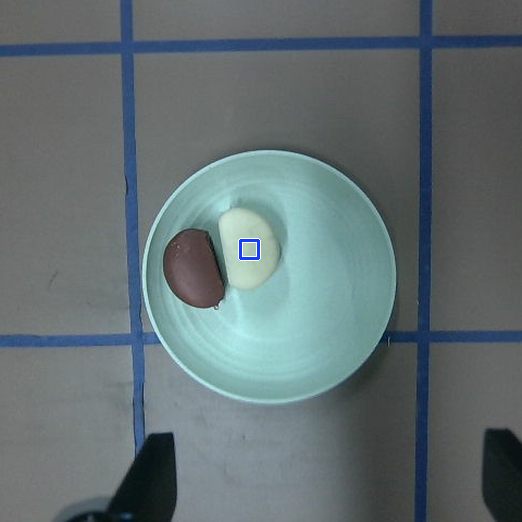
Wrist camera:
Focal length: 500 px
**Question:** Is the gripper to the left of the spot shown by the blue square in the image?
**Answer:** nope

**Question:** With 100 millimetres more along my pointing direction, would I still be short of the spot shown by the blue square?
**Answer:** yep

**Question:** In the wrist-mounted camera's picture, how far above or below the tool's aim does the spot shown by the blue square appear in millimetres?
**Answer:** It's 44 millimetres up.

